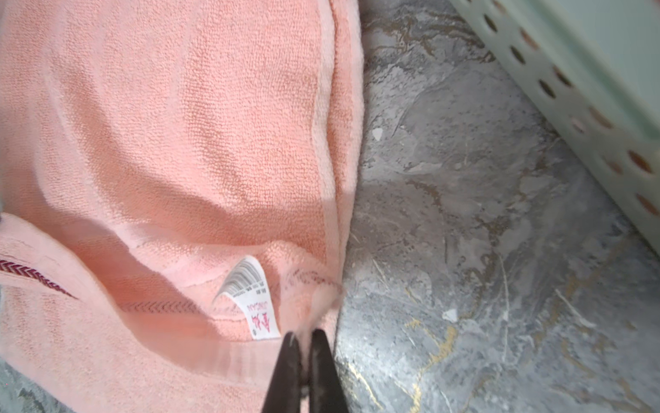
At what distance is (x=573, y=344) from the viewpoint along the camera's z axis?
130 mm

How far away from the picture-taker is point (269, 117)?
14.8 centimetres

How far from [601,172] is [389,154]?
0.076 meters

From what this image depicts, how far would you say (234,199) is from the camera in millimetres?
155

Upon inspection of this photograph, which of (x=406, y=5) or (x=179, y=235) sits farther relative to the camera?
(x=179, y=235)

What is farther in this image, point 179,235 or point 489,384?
point 179,235

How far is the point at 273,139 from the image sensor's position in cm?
14.9

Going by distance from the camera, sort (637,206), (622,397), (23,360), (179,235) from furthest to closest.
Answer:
(23,360), (179,235), (622,397), (637,206)

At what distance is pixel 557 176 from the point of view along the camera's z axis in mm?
126

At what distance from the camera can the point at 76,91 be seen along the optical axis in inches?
7.35

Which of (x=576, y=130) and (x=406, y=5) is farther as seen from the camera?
(x=406, y=5)

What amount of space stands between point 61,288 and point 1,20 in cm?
22.1

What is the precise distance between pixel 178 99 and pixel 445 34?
0.488ft

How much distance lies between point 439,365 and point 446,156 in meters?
0.091

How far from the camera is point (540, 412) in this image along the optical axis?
0.135 meters

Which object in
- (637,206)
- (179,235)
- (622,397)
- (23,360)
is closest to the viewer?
(637,206)

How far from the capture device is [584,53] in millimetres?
73

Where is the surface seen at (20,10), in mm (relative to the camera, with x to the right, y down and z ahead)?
(-253, -150, 200)

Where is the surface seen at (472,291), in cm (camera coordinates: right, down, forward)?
(6.3, 3.5, 13.9)

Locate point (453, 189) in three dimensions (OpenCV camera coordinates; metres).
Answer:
(0.055, -0.008, 0.138)

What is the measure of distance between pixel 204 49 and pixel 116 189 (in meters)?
0.103

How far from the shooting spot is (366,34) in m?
0.142

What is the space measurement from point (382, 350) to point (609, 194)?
0.364 feet
